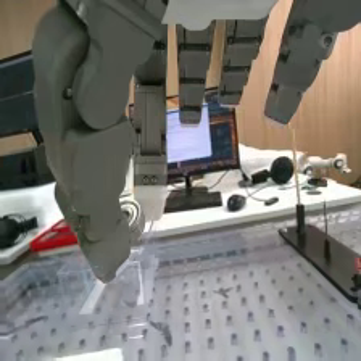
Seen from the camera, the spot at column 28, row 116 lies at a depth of 1175 millimeters.
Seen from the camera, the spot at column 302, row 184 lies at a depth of 1006 millimeters.
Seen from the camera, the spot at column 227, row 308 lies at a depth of 270 millimeters.
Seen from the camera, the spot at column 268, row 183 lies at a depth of 1125 millimeters.
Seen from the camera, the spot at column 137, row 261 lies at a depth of 396 millimeters.
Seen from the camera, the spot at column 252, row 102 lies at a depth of 2580 millimeters.
